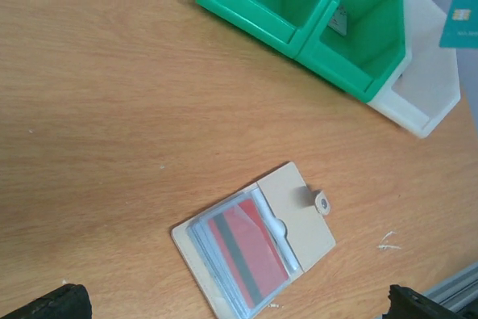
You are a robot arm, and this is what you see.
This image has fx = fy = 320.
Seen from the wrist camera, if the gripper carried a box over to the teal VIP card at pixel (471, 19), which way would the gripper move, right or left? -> right
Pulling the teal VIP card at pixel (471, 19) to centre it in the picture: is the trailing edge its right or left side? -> right
